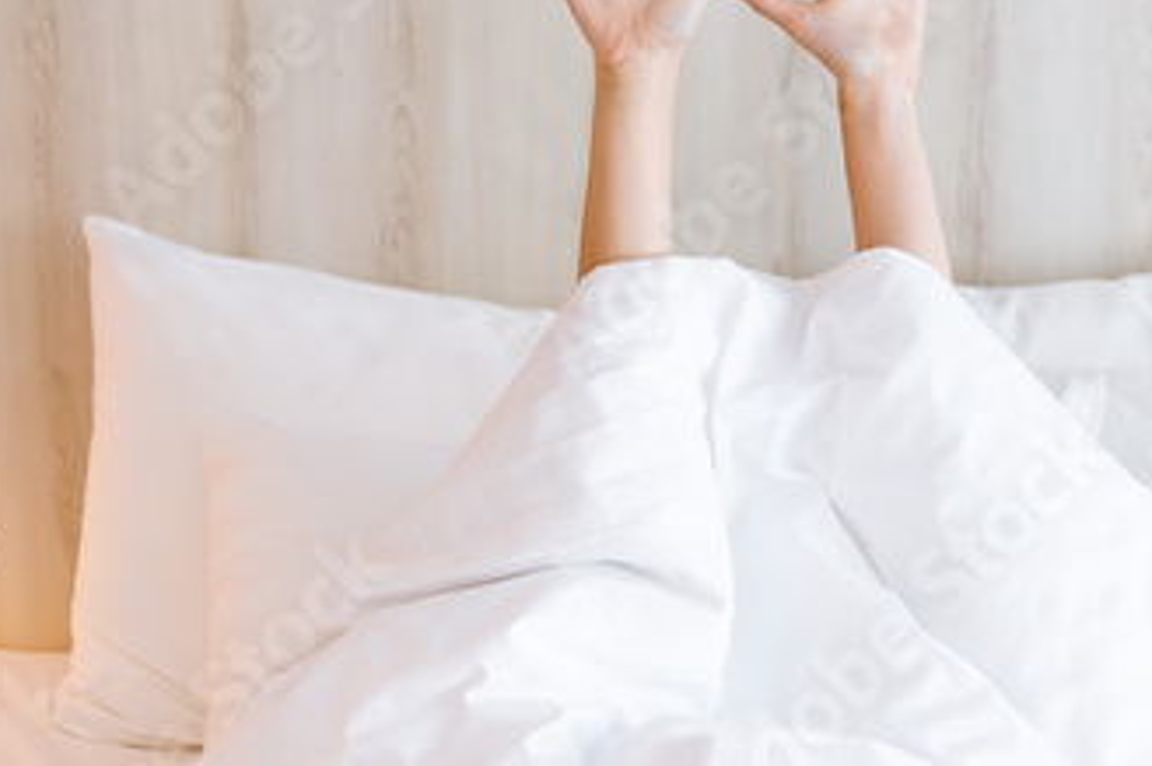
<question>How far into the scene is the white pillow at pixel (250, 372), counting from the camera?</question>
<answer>Around 1.79 metres</answer>
